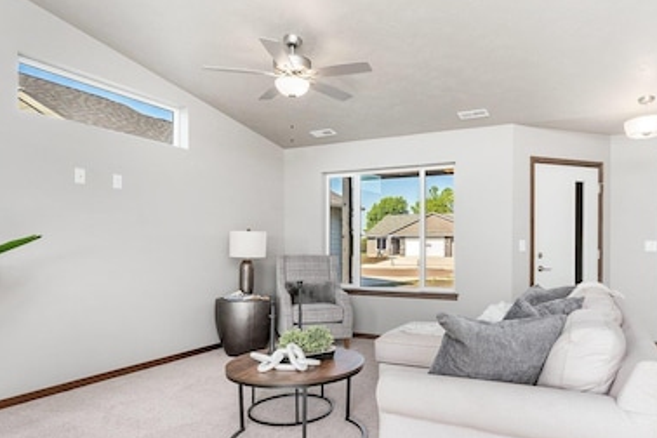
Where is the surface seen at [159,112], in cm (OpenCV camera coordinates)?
(-169, -108, 513)

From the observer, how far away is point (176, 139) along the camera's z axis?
206 inches

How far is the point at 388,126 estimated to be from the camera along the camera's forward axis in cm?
543

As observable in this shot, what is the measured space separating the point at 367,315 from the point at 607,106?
3.55 meters

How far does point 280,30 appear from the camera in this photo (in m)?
3.83

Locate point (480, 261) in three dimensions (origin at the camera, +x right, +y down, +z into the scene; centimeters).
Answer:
(174, 49, 508)

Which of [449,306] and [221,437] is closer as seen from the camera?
[221,437]

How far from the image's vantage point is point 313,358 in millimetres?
2895

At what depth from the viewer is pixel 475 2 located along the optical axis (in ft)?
10.5

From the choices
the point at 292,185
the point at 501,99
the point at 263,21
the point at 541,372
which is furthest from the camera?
the point at 292,185

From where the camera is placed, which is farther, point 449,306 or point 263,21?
point 449,306

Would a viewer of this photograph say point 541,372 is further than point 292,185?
No

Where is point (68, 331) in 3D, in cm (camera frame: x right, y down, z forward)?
(-210, 94, 412)

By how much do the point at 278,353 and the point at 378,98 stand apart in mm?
2958

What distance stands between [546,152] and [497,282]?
5.14 ft

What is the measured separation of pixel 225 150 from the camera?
5.64 meters

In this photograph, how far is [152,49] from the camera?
14.7ft

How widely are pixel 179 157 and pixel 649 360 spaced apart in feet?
15.3

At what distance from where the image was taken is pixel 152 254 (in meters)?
4.82

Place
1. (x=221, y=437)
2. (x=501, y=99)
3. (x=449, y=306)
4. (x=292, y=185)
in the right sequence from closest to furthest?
(x=221, y=437) < (x=501, y=99) < (x=449, y=306) < (x=292, y=185)

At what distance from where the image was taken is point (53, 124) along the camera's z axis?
414cm

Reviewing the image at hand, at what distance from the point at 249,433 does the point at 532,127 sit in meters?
4.17

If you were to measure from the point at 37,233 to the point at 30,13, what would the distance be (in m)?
1.72
